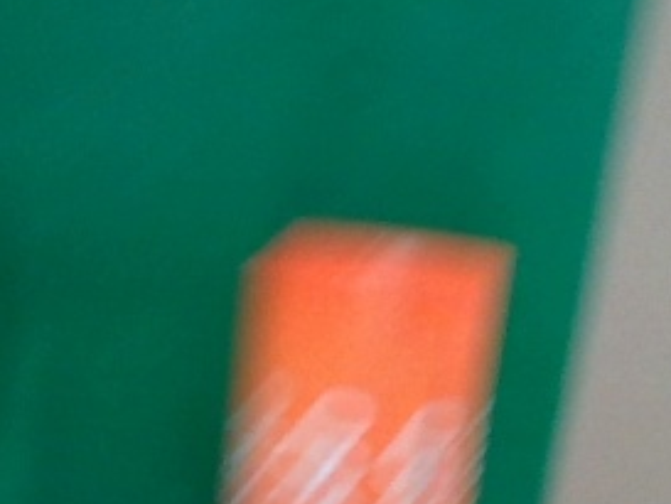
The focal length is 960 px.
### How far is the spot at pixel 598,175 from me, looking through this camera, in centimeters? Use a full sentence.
Relative to the camera, the spot at pixel 598,175 sits at a depth of 22.1 centimeters.

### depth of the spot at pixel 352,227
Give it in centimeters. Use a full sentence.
The spot at pixel 352,227 appears at a camera distance of 20.9 centimeters.

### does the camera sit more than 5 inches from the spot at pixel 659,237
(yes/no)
yes

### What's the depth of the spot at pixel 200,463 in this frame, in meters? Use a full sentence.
The estimated depth of the spot at pixel 200,463 from the camera is 0.203 meters.

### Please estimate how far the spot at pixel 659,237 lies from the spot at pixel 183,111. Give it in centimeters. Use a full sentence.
The vector from the spot at pixel 659,237 to the spot at pixel 183,111 has a length of 17.5 centimeters.

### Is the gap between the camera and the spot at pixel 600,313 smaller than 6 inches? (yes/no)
no

